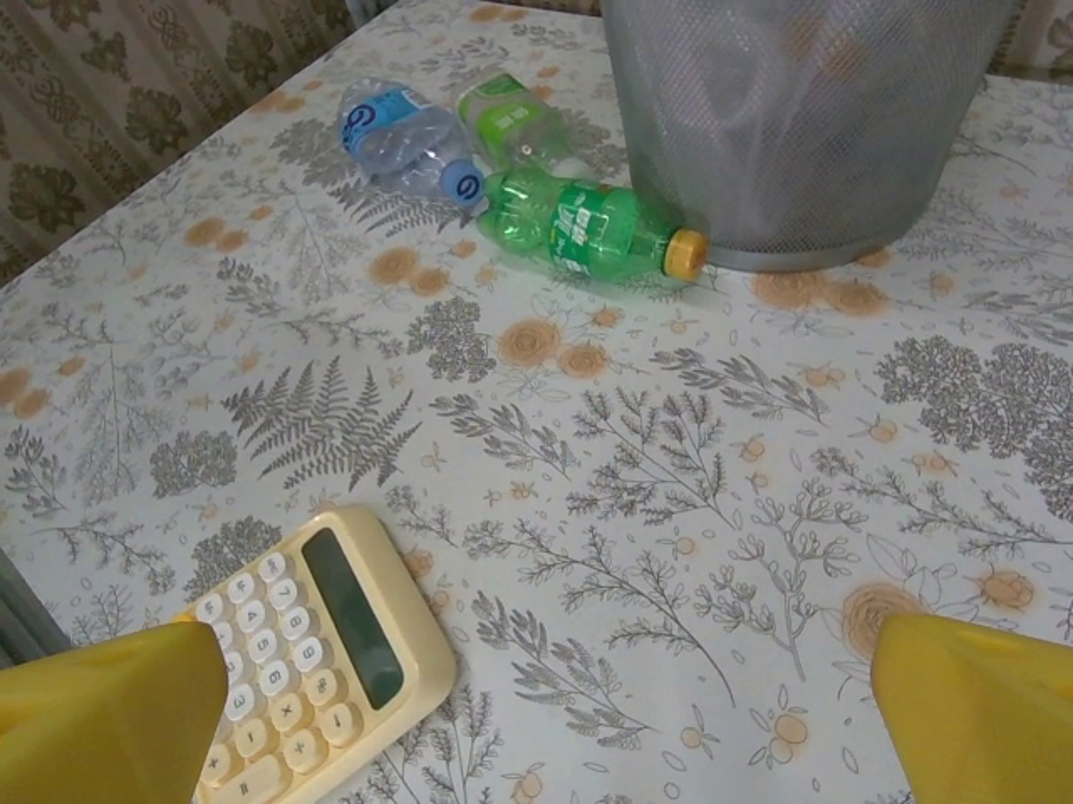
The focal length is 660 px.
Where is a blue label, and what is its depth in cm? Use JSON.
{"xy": [396, 104], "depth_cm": 56.1}
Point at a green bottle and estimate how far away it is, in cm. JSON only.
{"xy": [594, 230], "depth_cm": 41.3}
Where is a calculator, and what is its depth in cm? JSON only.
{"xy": [332, 644], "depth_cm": 32.1}
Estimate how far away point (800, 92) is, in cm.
32.3
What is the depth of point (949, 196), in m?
0.438
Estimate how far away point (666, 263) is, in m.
0.409
